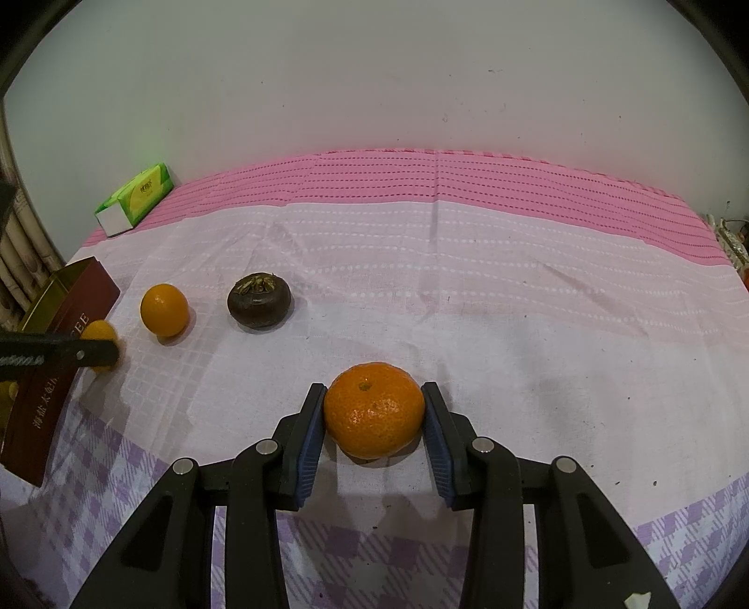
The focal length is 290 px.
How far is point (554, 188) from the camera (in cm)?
24.5
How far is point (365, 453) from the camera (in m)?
0.09
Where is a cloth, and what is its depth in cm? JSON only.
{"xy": [467, 289], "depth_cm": 16.3}
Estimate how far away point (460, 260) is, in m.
0.18
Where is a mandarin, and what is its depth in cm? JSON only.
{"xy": [374, 409], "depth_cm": 9.3}
